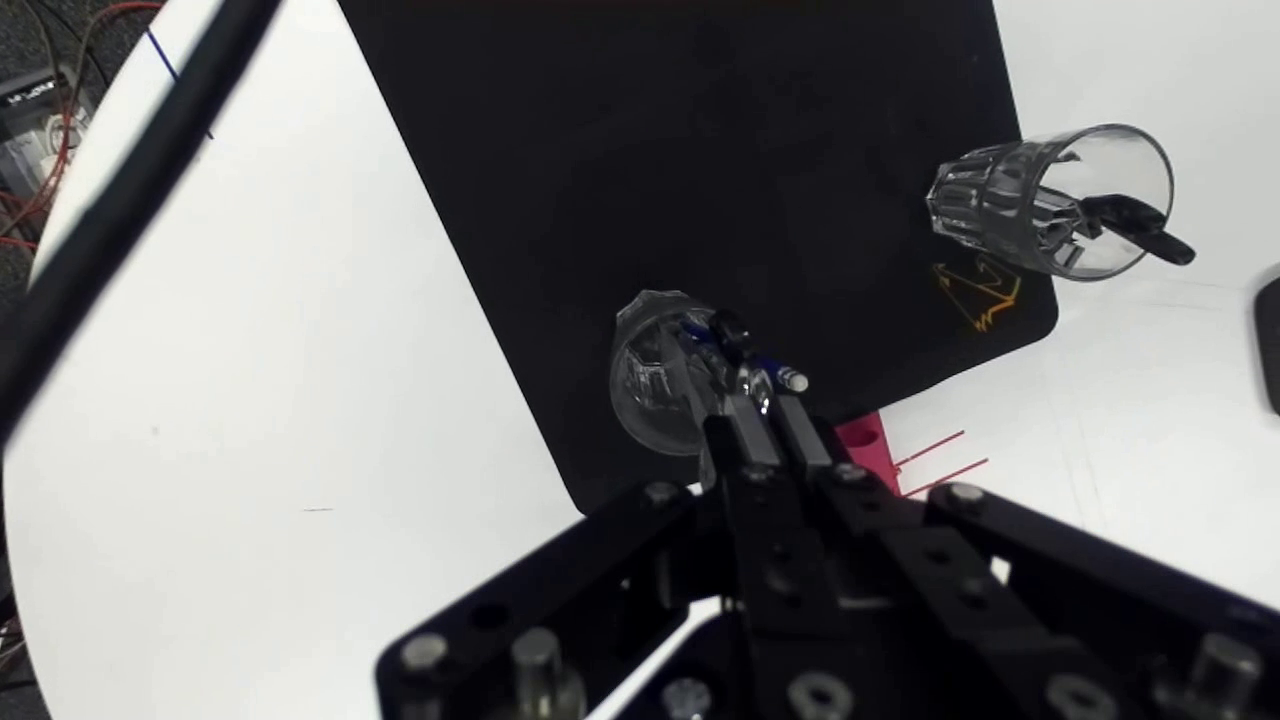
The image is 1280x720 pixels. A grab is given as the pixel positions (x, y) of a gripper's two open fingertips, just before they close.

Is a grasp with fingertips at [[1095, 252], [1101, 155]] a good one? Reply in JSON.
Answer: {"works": false, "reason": "slips"}

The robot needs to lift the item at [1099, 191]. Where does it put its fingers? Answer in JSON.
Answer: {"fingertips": [[1073, 293], [1118, 112]]}

